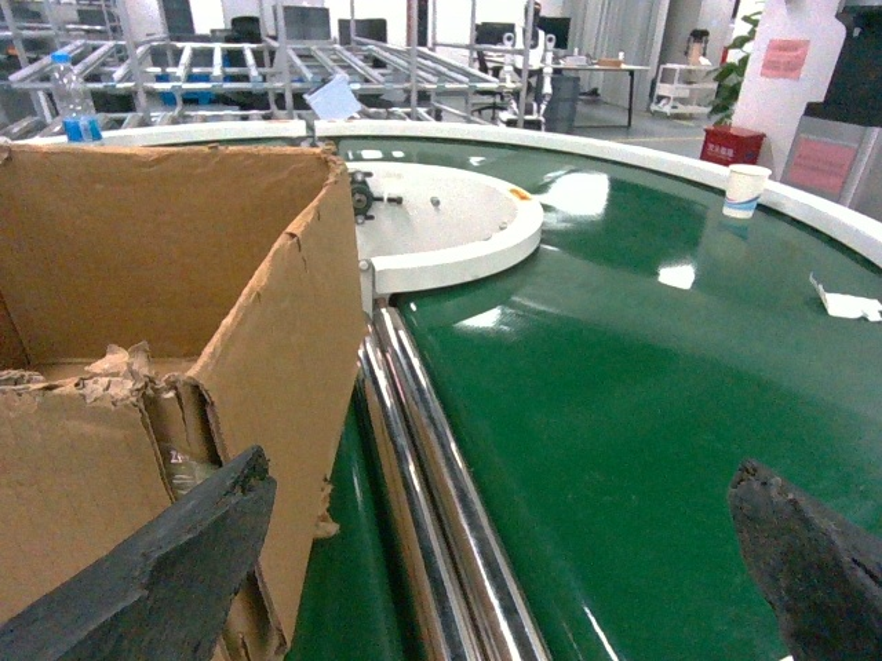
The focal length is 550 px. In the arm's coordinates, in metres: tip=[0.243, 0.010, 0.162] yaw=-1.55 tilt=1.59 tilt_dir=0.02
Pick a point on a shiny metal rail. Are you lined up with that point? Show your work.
Shiny metal rail: pixel (510, 634)
Spot straight below the gripper: below the picture
Gap right in the picture ≈ 0.029 m
Gap up in the picture ≈ 0.110 m
Picture right, in the arm's axes = (cos(yaw), sin(yaw)) = (cos(-1.55), sin(-1.55)) = (0.021, -1.000)
Picture up, in the arm's axes = (-sin(yaw), cos(yaw)) = (1.000, 0.021)
Move = gap right · picture right + gap up · picture up = 0.029 · (0.021, -1.000) + 0.110 · (1.000, 0.021) = (0.111, -0.027) m
Target = tip + move = (0.243, 0.010) + (0.111, -0.027) = (0.354, -0.017) m
Length of the move = √(0.111² + (-0.027)²) = 0.114 m
Lined up (within 0.02 m)? 0.114 ≥ 0.02, so no
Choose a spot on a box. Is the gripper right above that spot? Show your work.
Box: pixel (210, 254)
Spot straight below the gripper: below the picture
Gap right in the picture ≈ -0.213 m
Gap up in the picture ≈ 0.361 m
Picture right, in the arm's axes = (cos(yaw), sin(yaw)) = (cos(-1.55), sin(-1.55)) = (0.021, -1.000)
Picture up, in the arm's axes = (-sin(yaw), cos(yaw)) = (1.000, 0.021)
Move = gap right · picture right + gap up · picture up = -0.213 · (0.021, -1.000) + 0.361 · (1.000, 0.021) = (0.357, 0.221) m
Target = tip + move = (0.243, 0.010) + (0.357, 0.221) = (0.600, 0.231) m
Length of the move = √(0.357² + 0.221²) = 0.420 m
Lined up (within 0.02 m)? 0.420 ≥ 0.02, so no
